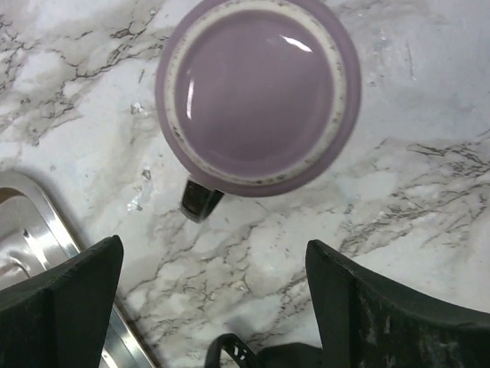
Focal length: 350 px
What distance along the pointing axis separates the jaws from the lilac mug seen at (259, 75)? Answer in cm. No need to be exact. 4 cm
hmm, the lilac mug... left of my hand or right? Right
